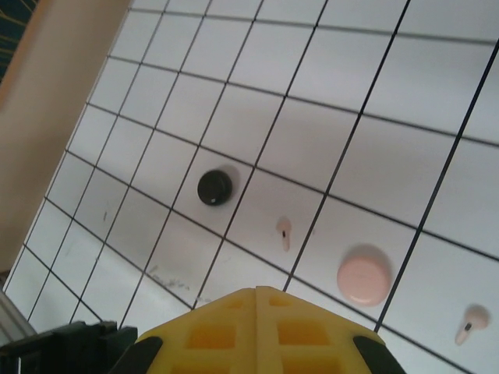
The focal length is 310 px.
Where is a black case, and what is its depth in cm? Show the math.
Pixel: (214, 188)
Edges: (215, 169), (215, 206)
Apparent size = 206 - 169 = 37 px
True size ≈ 4.8 cm
Depth = focal length × true size / apparent size = 310 × 4.8 / 37 = 40.2 cm
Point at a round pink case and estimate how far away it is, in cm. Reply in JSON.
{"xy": [364, 274], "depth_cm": 29.5}
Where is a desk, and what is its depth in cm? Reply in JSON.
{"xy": [390, 78], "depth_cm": 34.3}
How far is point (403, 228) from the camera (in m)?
0.307
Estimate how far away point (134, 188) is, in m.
0.488
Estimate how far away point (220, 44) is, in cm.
46.9
